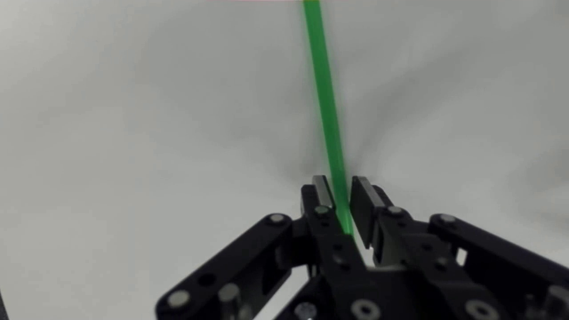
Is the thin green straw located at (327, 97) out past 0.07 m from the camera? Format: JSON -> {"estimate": true}
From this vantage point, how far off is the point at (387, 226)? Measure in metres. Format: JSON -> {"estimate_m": 0.117}
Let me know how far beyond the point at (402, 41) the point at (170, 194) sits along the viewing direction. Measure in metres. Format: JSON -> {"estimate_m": 0.033}
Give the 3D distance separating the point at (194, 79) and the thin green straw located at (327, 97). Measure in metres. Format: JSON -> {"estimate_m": 0.072}
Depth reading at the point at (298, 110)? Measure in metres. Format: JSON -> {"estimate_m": 0.164}
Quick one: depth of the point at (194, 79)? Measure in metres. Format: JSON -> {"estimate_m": 0.164}
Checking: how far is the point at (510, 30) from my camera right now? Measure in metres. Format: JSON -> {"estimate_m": 0.146}
